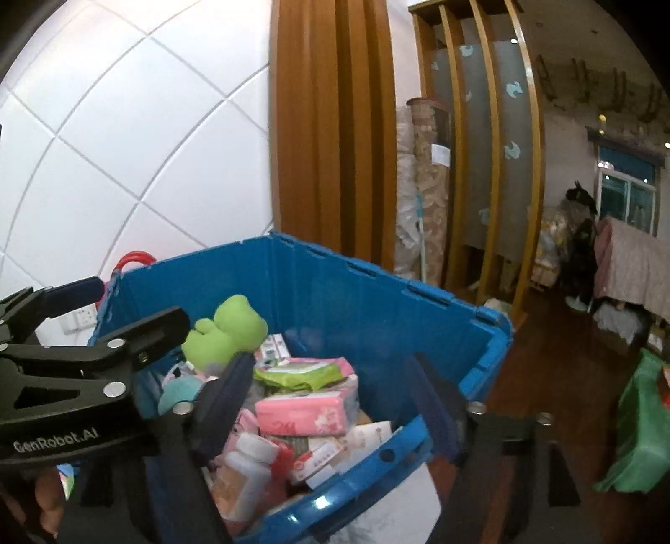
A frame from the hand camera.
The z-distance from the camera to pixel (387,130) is 32.8 inches.
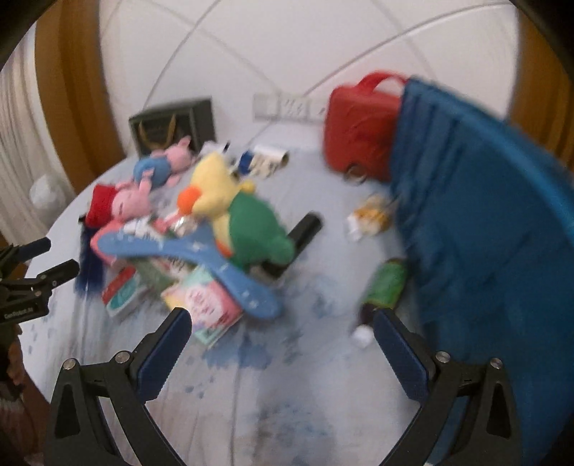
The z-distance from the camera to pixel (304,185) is 20.6 inches.
